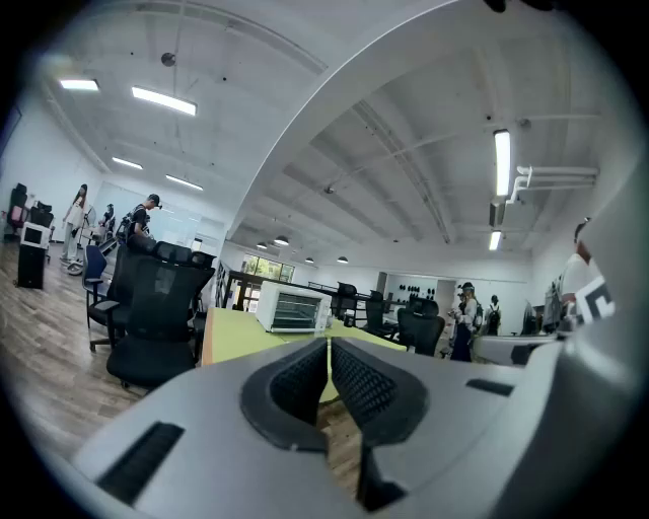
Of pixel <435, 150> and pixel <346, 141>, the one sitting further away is pixel <346, 141>.
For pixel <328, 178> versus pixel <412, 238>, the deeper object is pixel <412, 238>.
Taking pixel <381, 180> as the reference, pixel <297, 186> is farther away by 0.80 m.
